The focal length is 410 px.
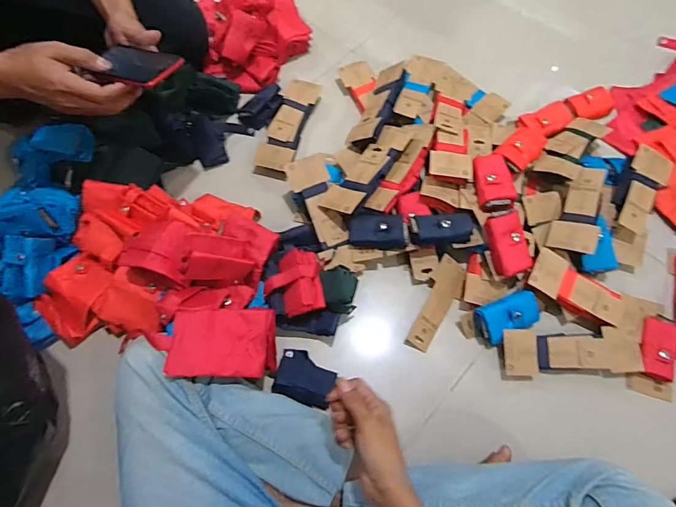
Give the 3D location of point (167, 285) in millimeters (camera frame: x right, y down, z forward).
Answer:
(-274, 51, 666)

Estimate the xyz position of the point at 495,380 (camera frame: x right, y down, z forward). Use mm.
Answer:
(252, 204, 664)

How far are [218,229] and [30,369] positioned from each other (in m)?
0.310

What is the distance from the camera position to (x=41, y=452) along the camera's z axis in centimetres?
55.6

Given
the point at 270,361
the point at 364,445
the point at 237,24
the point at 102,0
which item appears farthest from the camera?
the point at 237,24

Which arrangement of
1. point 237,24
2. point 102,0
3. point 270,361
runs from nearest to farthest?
point 270,361, point 102,0, point 237,24

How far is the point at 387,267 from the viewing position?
72.8cm

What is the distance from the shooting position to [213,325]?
1.859ft

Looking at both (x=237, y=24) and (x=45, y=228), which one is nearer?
(x=45, y=228)

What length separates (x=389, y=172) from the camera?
2.450 feet

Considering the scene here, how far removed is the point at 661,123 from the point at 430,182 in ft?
1.748

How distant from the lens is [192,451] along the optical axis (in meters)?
0.512

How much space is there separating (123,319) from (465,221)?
56.4 cm

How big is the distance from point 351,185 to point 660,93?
0.691 m

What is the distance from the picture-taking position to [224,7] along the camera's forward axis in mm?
875

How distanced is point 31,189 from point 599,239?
3.246ft

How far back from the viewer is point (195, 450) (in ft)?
1.682

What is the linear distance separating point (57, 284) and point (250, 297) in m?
0.299

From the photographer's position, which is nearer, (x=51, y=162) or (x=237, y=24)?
(x=51, y=162)

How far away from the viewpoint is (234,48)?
826 millimetres

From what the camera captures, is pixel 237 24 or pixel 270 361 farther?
pixel 237 24

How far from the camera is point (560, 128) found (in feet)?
2.704

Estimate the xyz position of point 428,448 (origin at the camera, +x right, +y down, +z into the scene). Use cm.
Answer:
(13.7, 29.5, 62.5)
